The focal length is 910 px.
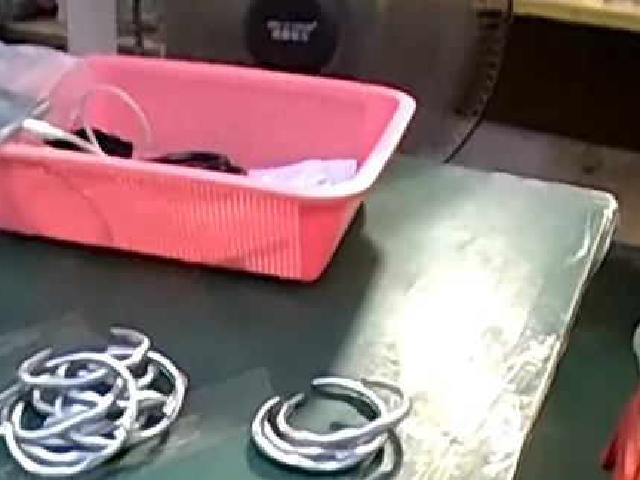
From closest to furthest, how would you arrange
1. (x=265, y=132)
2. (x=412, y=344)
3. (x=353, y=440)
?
(x=353, y=440)
(x=412, y=344)
(x=265, y=132)

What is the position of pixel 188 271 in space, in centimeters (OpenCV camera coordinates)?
(-8.5, 2.1, 59.1)

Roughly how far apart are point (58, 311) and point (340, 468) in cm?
21.7

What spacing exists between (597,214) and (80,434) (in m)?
0.433

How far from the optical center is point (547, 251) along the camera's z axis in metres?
0.677

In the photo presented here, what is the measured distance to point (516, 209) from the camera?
717mm

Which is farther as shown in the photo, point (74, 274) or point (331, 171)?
point (331, 171)

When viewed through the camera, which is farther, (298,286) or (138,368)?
(298,286)

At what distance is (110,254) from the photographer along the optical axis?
60.4cm

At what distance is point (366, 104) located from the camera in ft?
2.244

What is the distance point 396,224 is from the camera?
0.677 metres

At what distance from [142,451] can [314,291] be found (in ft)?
0.579

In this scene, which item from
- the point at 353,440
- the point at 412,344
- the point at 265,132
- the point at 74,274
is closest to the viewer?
the point at 353,440

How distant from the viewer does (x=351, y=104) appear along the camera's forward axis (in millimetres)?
694

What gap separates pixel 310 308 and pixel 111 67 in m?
0.313

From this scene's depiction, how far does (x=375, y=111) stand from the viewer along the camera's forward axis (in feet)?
2.229

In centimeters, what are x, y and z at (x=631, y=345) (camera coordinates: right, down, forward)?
(63.0, 21.4, 186.6)

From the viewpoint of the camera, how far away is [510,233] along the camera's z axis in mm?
698

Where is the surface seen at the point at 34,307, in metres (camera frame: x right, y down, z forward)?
(-0.176, 0.042, 0.555)

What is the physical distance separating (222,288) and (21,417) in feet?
0.552

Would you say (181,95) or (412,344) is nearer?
(412,344)

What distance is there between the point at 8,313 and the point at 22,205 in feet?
0.280

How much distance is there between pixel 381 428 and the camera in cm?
44.1
